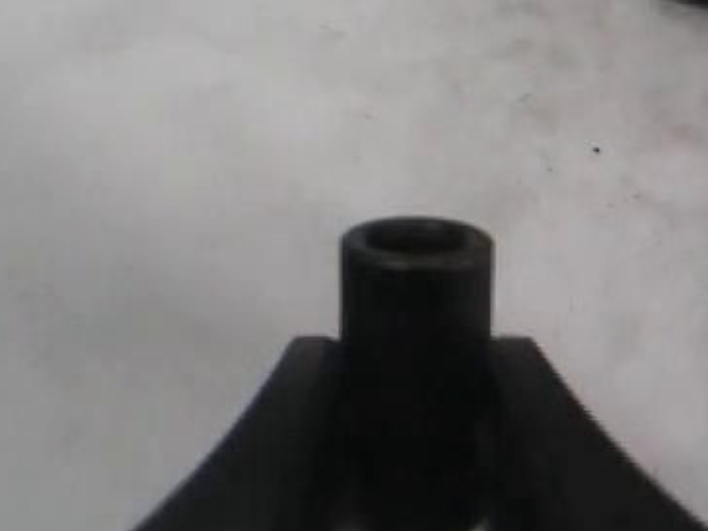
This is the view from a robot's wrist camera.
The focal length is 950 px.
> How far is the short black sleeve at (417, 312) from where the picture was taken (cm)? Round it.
10 centimeters.
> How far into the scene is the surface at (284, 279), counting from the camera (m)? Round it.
0.23 meters.
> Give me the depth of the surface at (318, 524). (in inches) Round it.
4 inches.
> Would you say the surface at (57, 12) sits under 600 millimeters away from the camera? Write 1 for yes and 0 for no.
1
